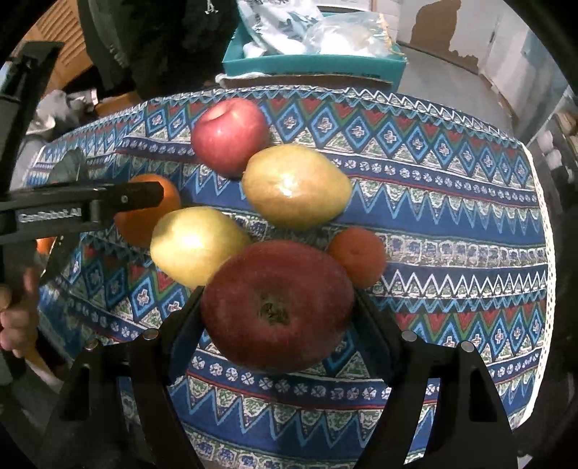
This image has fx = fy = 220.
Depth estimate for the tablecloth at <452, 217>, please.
175 millimeters
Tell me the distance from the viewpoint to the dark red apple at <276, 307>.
85 millimeters
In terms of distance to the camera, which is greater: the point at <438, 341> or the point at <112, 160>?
the point at <112, 160>
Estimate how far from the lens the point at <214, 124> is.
160 millimeters
